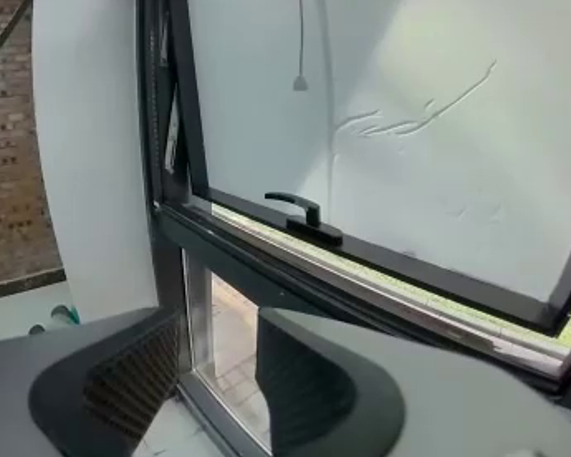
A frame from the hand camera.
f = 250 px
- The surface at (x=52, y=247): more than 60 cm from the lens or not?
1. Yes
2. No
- 1
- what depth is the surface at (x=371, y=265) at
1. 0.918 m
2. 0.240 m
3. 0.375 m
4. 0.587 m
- 3
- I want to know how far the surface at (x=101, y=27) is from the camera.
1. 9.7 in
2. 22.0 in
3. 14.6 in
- 3
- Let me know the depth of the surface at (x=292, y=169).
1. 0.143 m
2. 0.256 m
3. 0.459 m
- 3
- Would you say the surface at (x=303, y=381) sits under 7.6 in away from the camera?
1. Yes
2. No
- 1
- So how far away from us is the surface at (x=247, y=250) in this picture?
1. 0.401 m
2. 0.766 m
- 1
